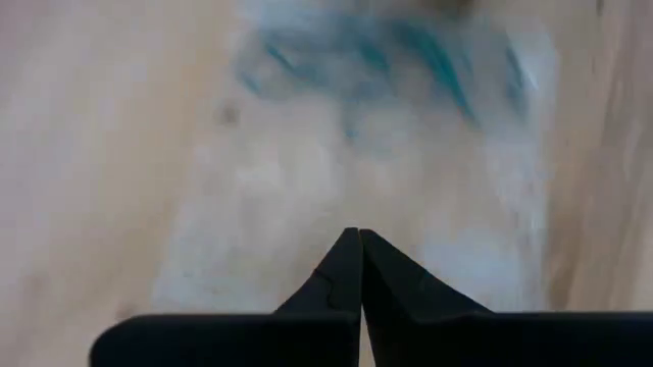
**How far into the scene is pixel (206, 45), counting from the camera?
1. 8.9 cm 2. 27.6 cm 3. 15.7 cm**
3

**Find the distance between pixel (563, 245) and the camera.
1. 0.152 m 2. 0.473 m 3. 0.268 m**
1

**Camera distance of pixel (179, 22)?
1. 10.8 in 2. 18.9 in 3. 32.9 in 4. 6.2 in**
4

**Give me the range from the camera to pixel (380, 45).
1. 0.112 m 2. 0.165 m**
2

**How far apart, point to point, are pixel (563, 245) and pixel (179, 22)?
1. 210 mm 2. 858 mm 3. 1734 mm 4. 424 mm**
1

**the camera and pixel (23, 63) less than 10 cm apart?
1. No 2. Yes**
1

